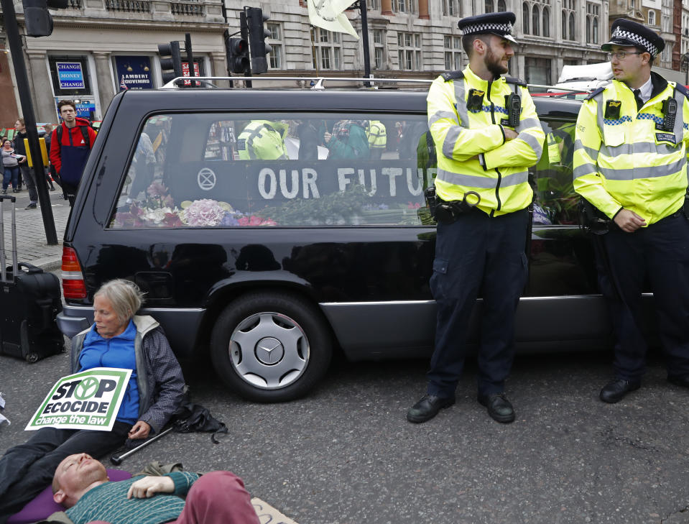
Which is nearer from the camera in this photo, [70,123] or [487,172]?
[487,172]

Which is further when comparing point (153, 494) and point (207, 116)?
point (207, 116)

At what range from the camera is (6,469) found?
2.79 meters

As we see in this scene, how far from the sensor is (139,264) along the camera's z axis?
3545 millimetres

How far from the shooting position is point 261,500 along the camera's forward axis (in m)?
2.80

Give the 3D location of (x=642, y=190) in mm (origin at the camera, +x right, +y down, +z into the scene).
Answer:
(1505, -359, 3344)

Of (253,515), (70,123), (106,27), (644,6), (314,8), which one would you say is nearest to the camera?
(253,515)

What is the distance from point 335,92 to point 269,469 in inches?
78.5

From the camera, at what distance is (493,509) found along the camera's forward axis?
2664mm

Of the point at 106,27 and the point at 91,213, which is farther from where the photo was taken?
the point at 106,27

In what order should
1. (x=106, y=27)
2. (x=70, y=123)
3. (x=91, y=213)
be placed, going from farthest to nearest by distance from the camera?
(x=106, y=27) → (x=70, y=123) → (x=91, y=213)

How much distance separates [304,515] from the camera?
8.86 ft

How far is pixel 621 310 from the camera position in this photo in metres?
3.55

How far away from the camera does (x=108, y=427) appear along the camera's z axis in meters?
3.19

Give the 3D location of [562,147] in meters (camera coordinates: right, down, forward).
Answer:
(1.22, -0.64, 3.70)

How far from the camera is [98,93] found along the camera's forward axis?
2584cm

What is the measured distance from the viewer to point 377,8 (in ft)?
125

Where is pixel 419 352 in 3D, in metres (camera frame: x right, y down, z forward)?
(0.42, 0.51, 3.72)

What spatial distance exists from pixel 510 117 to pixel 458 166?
36 centimetres

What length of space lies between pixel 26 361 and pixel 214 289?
1932 millimetres

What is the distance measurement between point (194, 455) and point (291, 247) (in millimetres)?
1148

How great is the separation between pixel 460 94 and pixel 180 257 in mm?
1675

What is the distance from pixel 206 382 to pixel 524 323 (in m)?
1.94
